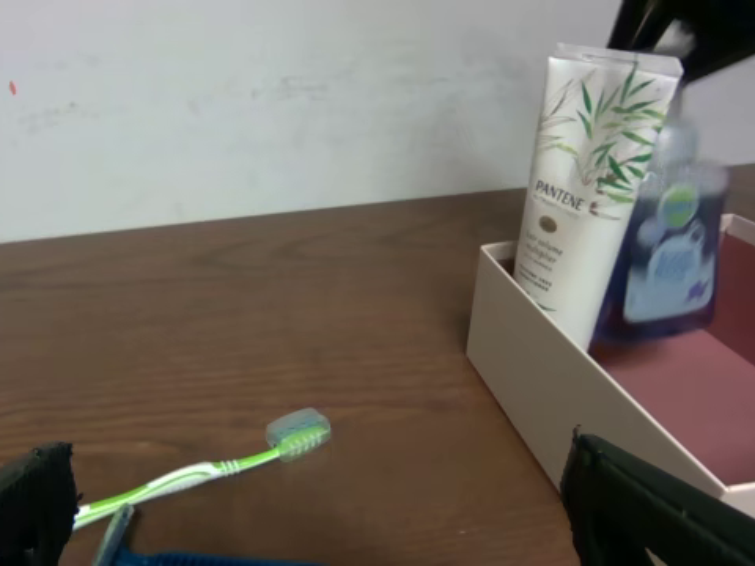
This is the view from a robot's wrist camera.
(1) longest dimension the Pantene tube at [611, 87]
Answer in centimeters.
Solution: around 13.2 cm
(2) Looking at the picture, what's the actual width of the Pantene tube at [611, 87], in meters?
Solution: roughly 0.052 m
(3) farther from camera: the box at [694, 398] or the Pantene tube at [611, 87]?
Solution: I'd go with the box.
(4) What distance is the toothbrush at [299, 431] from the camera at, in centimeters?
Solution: It's 31.7 cm away.
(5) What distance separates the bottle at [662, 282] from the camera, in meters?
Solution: 0.291 m or so.
